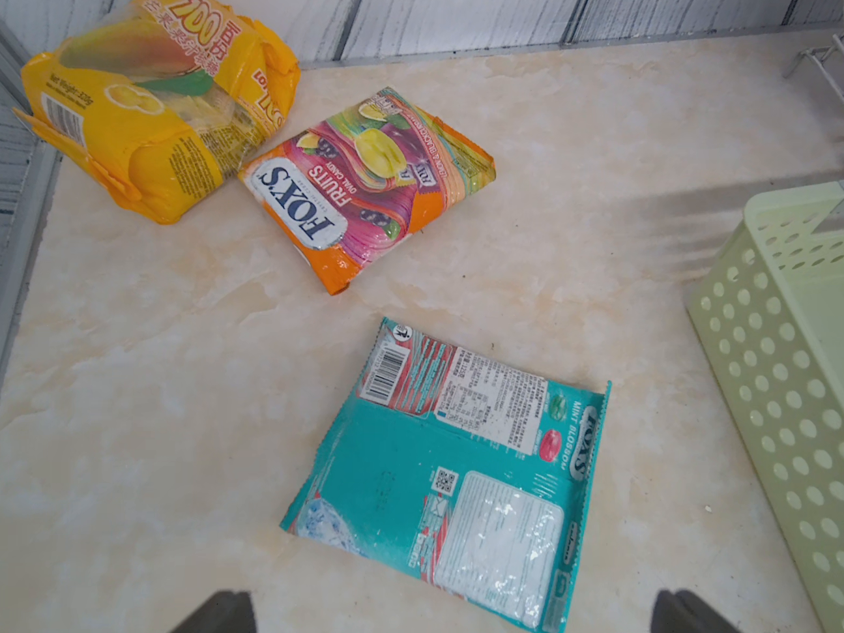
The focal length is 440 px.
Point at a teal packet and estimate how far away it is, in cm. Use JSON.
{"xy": [448, 485], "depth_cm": 24.5}
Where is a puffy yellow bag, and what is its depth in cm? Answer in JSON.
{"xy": [161, 94], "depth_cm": 30.8}
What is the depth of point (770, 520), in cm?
25.5
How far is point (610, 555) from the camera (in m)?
0.25
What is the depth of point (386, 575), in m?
0.25
